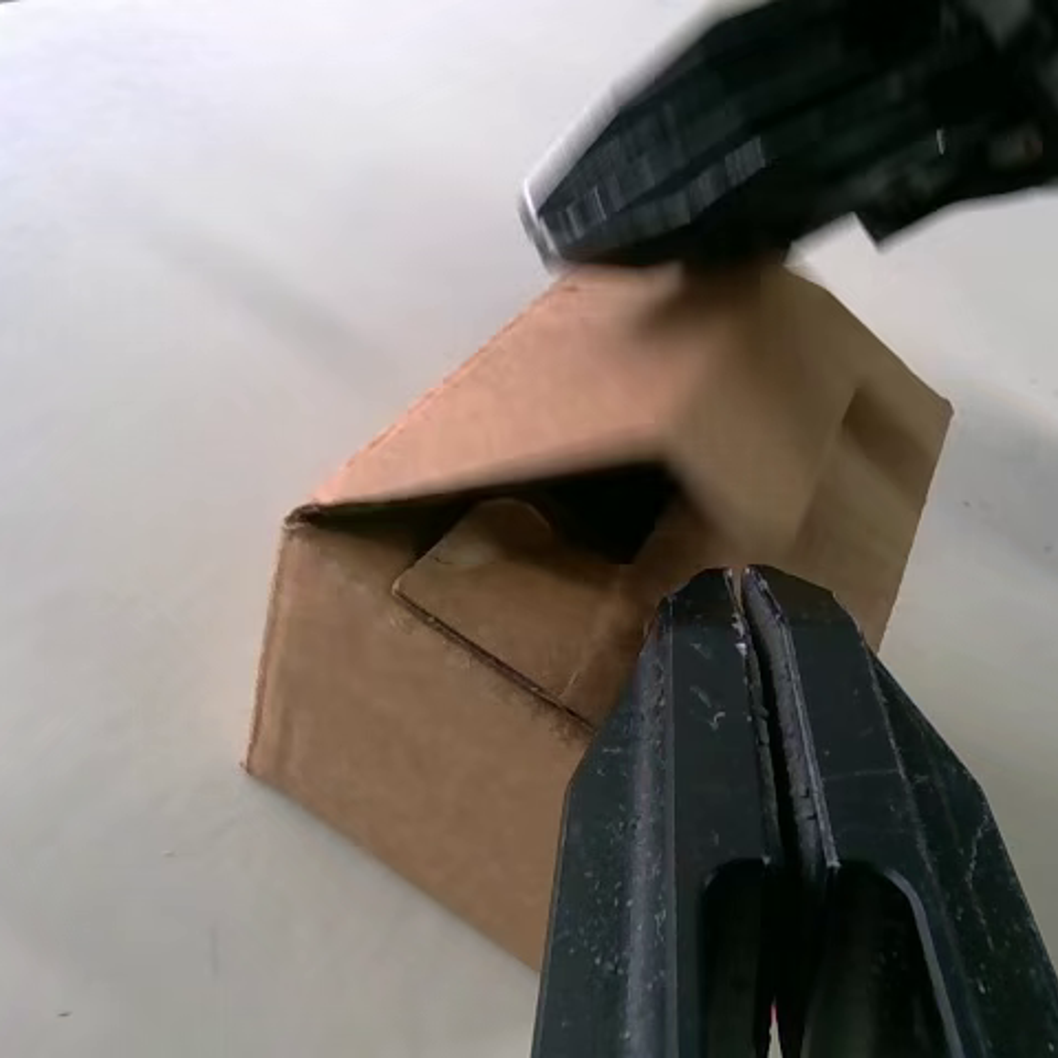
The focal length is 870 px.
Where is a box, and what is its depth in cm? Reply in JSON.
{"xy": [657, 428], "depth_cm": 10.6}
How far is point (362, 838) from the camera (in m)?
0.122
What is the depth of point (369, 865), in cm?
12.3
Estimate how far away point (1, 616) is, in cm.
12.6
